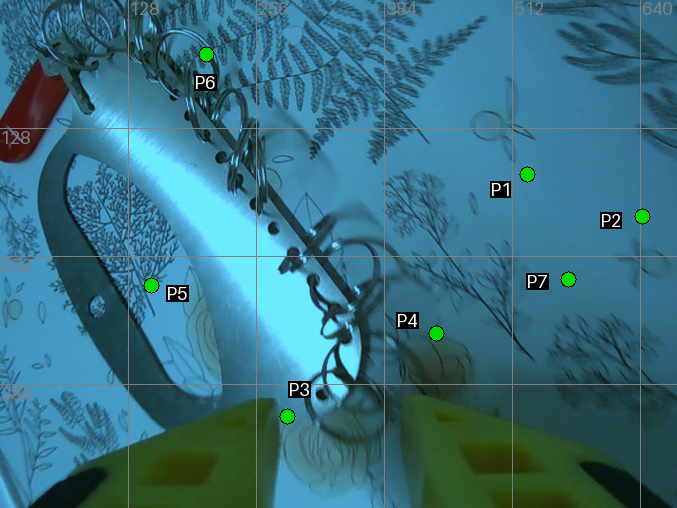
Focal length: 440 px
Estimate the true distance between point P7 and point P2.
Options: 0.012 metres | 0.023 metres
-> 0.023 metres
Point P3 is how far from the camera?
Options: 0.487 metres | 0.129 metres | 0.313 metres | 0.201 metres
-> 0.129 metres
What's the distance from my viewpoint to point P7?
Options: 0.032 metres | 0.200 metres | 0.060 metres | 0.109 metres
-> 0.109 metres
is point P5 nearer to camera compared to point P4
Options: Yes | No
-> No
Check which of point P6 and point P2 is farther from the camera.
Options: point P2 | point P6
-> point P6
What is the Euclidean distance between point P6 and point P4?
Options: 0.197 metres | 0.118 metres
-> 0.118 metres
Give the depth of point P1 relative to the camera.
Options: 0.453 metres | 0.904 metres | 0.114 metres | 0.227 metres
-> 0.114 metres
